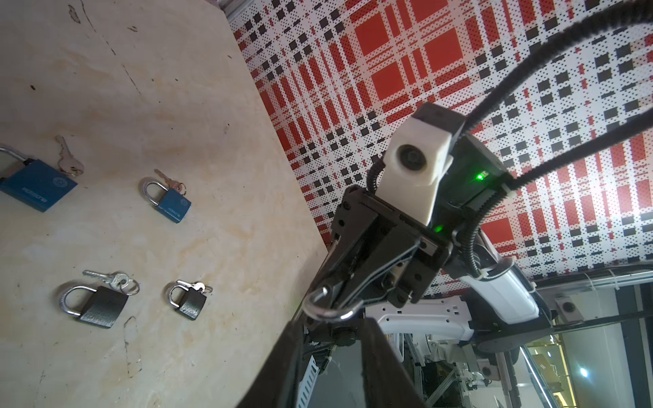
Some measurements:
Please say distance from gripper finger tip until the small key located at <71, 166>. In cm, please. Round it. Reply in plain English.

Looks like 34cm.

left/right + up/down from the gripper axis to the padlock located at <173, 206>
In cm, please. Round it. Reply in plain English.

It's 22cm to the left and 6cm down.

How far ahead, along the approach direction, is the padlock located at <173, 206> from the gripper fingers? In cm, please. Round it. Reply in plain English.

23cm more.

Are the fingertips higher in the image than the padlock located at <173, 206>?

No.

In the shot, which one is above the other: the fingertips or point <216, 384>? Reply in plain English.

The fingertips appear above point <216, 384> in the shot.

